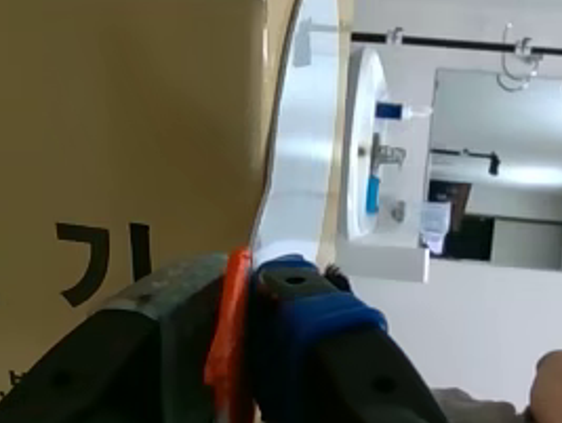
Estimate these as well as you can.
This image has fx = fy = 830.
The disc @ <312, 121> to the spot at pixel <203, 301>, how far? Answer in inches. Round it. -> 2
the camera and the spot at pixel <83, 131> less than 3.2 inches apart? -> no
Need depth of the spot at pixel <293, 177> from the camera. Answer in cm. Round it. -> 13
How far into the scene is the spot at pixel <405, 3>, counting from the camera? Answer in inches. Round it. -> 99
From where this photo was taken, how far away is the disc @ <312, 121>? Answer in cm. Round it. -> 14
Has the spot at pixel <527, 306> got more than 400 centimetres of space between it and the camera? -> no
